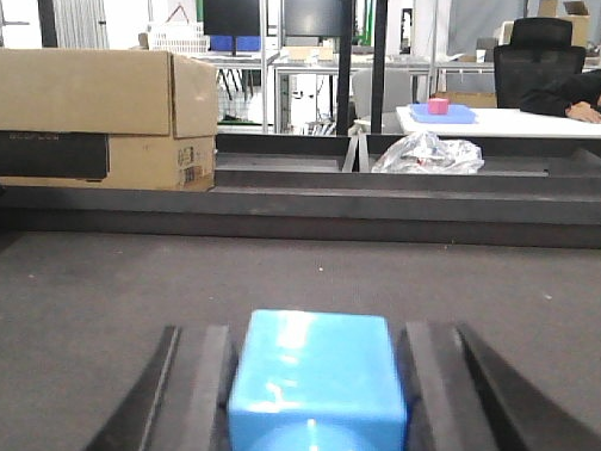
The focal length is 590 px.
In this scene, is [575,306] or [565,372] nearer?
[565,372]

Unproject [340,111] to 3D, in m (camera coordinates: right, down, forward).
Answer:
(0.128, -0.365, 1.874)

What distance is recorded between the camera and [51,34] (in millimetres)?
1854

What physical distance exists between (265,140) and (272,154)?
0.048 metres

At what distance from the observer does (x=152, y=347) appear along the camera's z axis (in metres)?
0.648

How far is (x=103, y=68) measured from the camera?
909mm

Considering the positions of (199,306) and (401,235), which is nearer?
(199,306)

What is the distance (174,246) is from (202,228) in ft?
0.186

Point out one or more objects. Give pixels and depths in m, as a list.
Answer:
- light blue block [315, 382]: 0.093 m
- belt [75, 298]: 0.756 m

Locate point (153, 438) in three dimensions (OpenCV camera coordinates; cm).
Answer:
(-2.0, 2.9, 8.2)

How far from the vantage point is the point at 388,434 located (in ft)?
0.288

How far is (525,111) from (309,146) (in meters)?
1.032

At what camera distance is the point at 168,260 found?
2.846 ft

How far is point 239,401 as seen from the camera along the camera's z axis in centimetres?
9.0

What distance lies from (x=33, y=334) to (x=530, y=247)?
697 mm

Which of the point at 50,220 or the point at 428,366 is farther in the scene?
the point at 50,220

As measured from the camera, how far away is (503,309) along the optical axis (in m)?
0.723

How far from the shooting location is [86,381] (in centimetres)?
59.4
